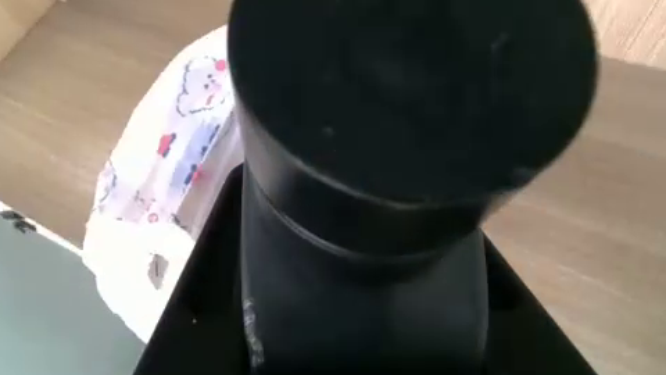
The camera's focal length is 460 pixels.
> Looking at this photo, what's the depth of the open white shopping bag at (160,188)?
Roughly 18.4 inches.
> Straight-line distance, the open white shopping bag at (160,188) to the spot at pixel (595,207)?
My estimate is 17.7 inches.
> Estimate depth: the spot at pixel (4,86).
About 24.8 inches.
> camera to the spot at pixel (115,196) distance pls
17.1 inches, roughly.
